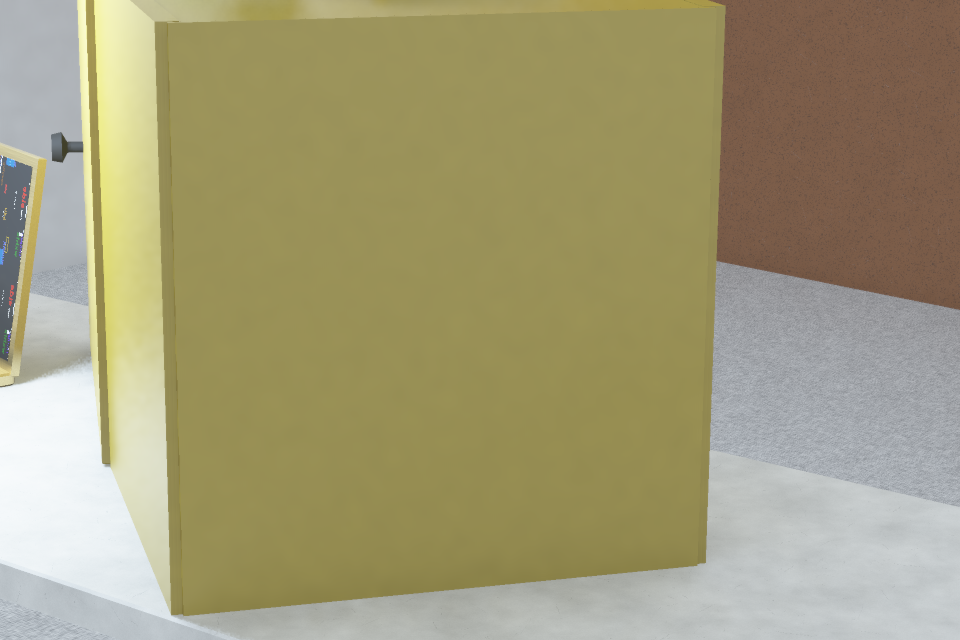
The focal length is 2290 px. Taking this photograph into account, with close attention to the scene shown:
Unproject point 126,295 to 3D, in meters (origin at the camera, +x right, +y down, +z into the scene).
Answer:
(-0.251, -0.017, 1.624)

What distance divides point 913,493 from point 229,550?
286.6cm

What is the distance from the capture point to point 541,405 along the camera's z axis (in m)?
1.53

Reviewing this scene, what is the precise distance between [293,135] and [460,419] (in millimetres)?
224

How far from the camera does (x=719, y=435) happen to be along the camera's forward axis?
14.833ft

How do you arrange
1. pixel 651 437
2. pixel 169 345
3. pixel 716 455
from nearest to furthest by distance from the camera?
pixel 169 345
pixel 651 437
pixel 716 455

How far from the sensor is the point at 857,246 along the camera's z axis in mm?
5664

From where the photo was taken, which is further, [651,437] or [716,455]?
[716,455]

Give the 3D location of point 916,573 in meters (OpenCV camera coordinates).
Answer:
(0.302, 0.176, 1.585)

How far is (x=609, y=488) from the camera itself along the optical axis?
5.125ft

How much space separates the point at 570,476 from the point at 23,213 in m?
0.67

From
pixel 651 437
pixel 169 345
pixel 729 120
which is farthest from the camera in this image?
pixel 729 120

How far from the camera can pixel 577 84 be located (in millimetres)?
1483

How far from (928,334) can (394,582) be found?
3900 millimetres

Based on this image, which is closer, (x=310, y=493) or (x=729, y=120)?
(x=310, y=493)

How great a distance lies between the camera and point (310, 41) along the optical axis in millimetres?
1427

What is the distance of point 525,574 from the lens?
156.1 cm

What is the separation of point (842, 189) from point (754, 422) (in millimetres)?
1231

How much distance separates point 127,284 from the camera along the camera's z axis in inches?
63.55

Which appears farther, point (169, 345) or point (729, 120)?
point (729, 120)

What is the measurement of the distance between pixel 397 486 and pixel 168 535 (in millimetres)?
154

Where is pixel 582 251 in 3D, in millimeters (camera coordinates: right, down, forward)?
(68, -45, 1513)

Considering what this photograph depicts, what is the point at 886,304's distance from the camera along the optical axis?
554.3 cm
